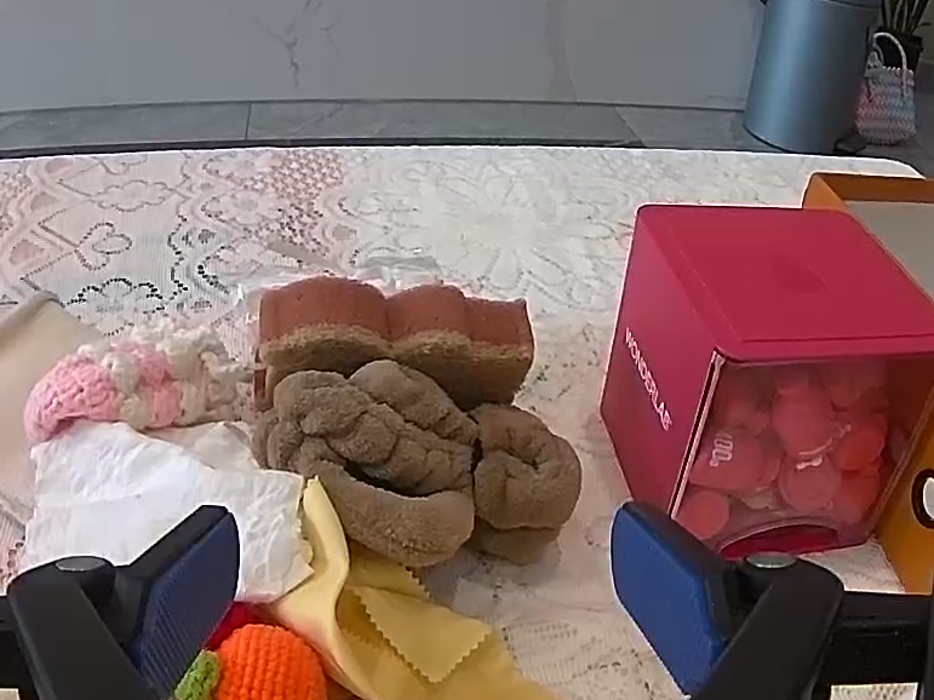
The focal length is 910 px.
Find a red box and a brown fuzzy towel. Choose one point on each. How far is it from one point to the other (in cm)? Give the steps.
Red box: pixel (780, 363), depth ≈ 32.4 cm
Brown fuzzy towel: pixel (423, 478), depth ≈ 33.8 cm
Gap in the image plane ≈ 14.2 cm
Depth gap = 33.8 - 32.4 = 1.4 cm
Straight-line distance = √(gap in the image plane² + depth gap²) = √(14.2² + 1.4²) = 14.3 cm
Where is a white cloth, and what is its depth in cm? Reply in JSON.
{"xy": [114, 489], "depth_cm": 33.1}
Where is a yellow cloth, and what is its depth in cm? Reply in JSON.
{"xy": [436, 670], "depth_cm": 29.8}
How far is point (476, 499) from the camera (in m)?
0.351
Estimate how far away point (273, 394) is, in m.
0.350
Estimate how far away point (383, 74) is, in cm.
183.5
